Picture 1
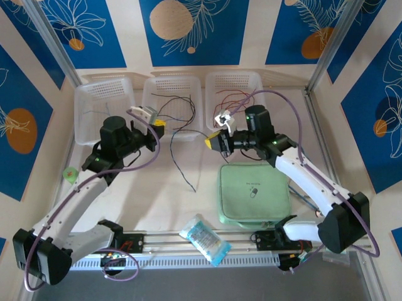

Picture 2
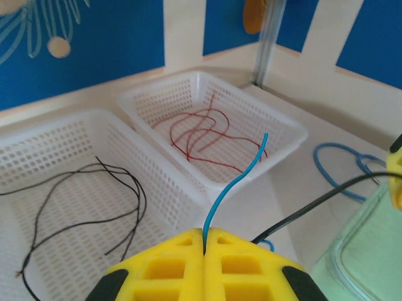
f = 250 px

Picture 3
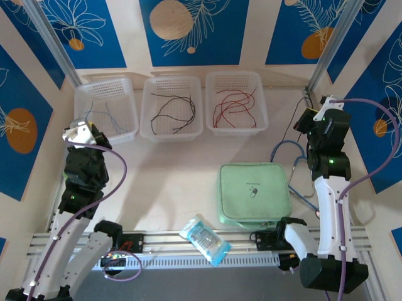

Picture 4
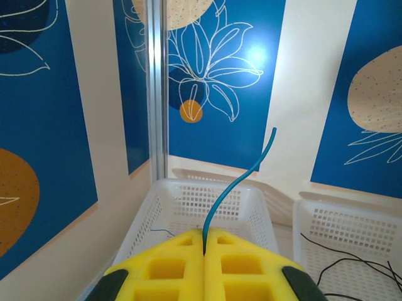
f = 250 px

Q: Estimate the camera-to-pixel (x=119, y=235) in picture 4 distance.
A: Close to 22.9 in.
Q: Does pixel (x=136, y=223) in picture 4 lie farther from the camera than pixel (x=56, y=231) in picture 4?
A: Yes.
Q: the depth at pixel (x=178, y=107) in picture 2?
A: Depth: 25.9 in.
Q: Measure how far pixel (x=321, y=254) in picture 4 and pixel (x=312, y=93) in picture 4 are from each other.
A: About 14.0 in apart.
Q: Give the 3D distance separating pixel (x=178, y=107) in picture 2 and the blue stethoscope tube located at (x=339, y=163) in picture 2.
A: It's about 16.4 in.
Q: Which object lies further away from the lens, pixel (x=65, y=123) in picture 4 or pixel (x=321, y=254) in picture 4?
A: Farther: pixel (x=321, y=254) in picture 4
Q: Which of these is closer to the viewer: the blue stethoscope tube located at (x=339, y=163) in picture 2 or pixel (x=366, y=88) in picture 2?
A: Going with the blue stethoscope tube located at (x=339, y=163) in picture 2.
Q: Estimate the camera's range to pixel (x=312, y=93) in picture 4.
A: Maybe 20.5 in.
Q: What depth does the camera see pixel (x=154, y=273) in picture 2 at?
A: Around 2.8 in.
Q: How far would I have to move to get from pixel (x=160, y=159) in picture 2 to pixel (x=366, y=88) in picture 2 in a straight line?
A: Estimated: 24.0 in.
